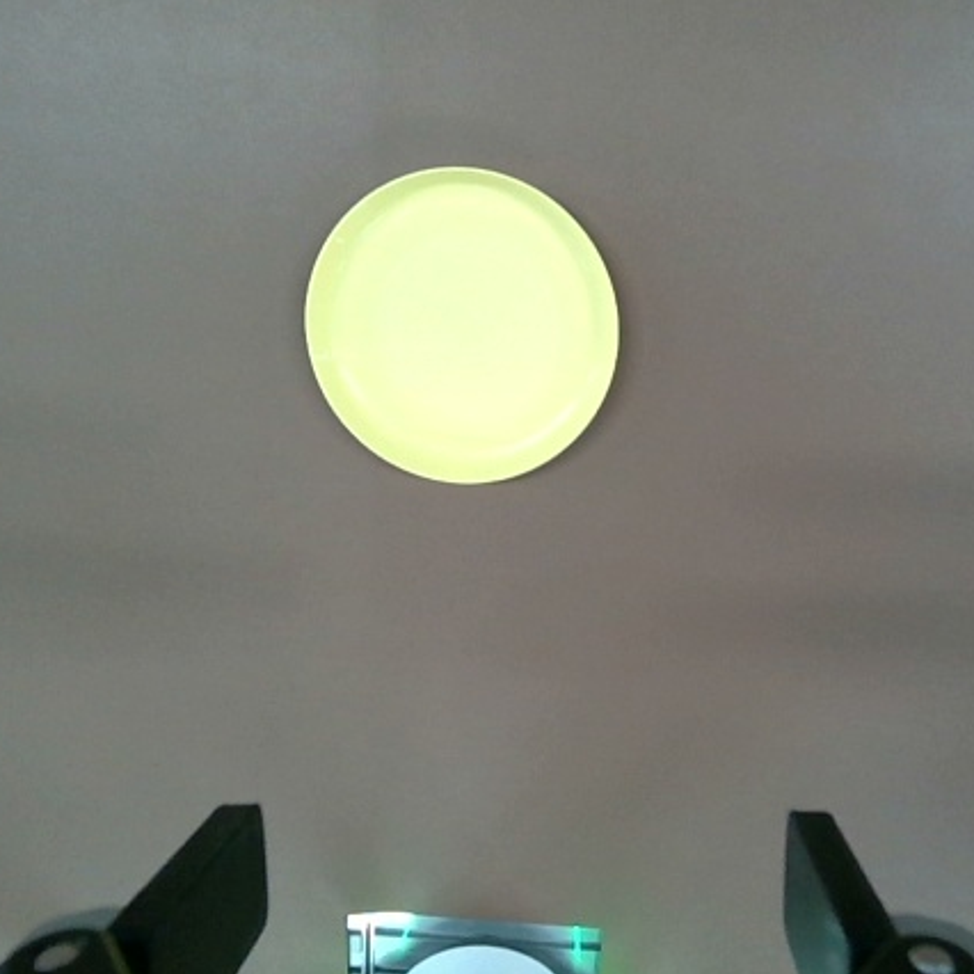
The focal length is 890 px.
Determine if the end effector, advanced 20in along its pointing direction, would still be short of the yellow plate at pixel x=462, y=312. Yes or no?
No
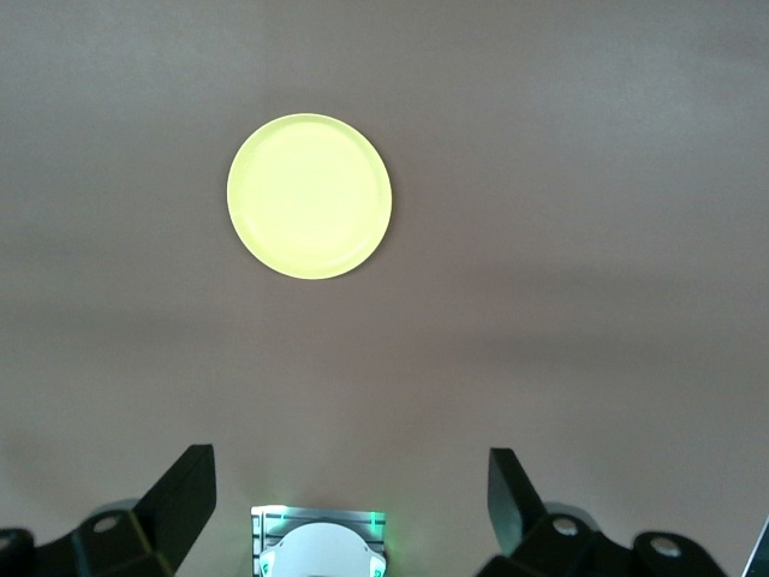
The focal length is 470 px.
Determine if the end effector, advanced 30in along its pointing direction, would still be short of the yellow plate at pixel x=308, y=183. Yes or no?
No
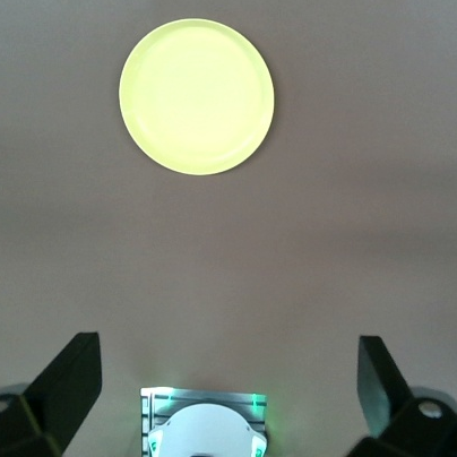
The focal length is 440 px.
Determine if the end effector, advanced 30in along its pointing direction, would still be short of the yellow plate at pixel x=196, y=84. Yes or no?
No
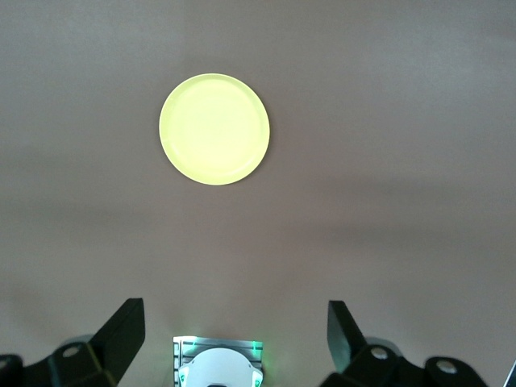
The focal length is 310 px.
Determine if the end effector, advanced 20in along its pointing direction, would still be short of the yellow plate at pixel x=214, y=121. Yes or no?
No
